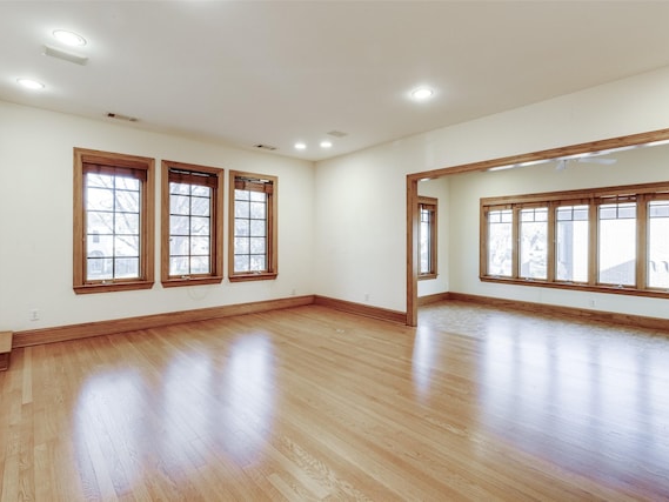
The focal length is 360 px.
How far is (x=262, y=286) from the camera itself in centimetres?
644

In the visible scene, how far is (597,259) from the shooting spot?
6111 millimetres

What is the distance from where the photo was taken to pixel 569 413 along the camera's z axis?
267 centimetres

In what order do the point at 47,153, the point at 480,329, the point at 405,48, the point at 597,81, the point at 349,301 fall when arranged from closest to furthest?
the point at 405,48 → the point at 597,81 → the point at 47,153 → the point at 480,329 → the point at 349,301

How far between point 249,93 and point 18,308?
3.72 metres

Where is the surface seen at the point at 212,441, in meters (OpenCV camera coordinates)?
(-0.78, 1.22, 2.28)

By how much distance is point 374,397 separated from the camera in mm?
2928

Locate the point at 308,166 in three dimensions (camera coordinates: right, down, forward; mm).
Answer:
(-519, -1697, 7116)

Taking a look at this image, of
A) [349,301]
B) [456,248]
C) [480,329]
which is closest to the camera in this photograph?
[480,329]

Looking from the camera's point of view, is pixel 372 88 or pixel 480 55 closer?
pixel 480 55

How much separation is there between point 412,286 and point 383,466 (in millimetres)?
3530

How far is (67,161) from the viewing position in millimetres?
4532

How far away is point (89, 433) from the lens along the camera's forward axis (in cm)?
237

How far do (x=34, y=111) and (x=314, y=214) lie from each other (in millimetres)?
4417

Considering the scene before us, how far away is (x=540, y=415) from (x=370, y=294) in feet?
11.7

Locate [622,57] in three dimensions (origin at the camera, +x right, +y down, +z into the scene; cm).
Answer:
(247, -166, 303)

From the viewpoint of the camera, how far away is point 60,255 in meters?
4.50

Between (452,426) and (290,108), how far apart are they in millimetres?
3687

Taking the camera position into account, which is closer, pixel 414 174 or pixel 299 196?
pixel 414 174

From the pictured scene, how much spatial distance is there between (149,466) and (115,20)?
3.00m

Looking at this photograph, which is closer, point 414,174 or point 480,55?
point 480,55

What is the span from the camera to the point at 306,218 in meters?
7.08

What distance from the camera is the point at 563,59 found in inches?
121
